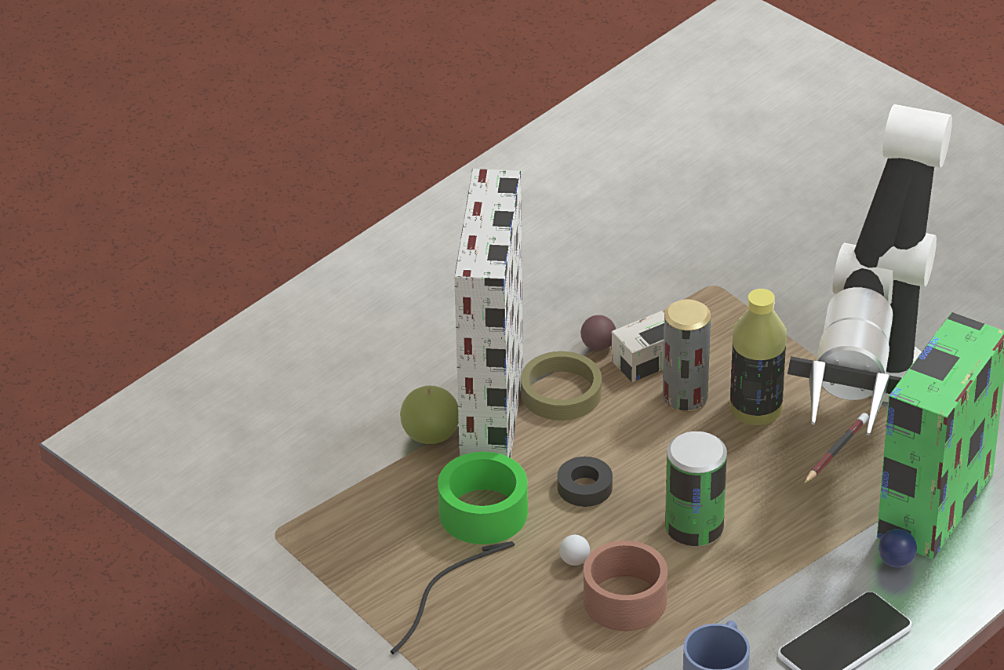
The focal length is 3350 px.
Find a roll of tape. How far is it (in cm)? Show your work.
Position in the image: (584, 491)
Endpoints: (557, 481), (612, 481)
Apparent span = 612 − 557 = 55 px
Actual span ≈ 6.2 cm
Distance = focal length × actual span / apparent span = 3350 × 6.2 / 55 = 377.6 cm
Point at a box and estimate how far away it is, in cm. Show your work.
Position in the image: (489, 312)
Endpoints: (486, 169), (490, 451)
Apparent span = √((490 − 486)² + (451 − 169)²) = 282 px
Actual span ≈ 31.9 cm
Distance = focal length × actual span / apparent span = 3350 × 31.9 / 282 = 379.0 cm
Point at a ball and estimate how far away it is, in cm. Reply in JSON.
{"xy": [597, 333], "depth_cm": 395.8}
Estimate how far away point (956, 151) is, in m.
4.267
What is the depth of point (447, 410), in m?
3.834
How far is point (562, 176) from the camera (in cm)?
423.9
